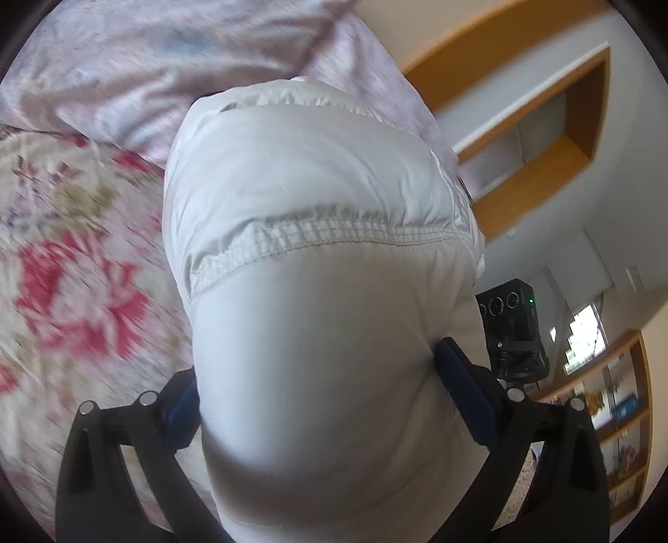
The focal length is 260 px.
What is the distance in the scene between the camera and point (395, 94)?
0.36 metres

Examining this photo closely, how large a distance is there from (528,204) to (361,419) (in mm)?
1737

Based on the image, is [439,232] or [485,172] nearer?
[439,232]

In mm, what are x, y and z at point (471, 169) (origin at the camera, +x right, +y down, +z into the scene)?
(788, -583, 1220)

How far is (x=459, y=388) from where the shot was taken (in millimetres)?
82

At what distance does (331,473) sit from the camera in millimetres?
68

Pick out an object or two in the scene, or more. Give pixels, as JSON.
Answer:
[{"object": "folded puffy jacket", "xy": [317, 259]}, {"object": "pillows", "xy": [138, 63]}, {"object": "floral bed", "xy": [71, 267]}]

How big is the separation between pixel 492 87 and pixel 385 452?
2.633ft

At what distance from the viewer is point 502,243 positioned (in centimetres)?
153.2

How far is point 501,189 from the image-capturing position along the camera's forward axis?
1.35 metres

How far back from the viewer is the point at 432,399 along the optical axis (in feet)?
0.30

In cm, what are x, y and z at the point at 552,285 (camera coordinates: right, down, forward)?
(328.2, 20.0, 277.7)

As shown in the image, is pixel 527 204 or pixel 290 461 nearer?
pixel 290 461

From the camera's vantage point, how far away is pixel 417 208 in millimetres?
110

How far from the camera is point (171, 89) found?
0.17m

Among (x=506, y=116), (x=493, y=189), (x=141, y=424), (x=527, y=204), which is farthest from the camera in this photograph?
(x=493, y=189)

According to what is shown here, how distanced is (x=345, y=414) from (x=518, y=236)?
199.7cm

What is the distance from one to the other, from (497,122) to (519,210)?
96.1 cm
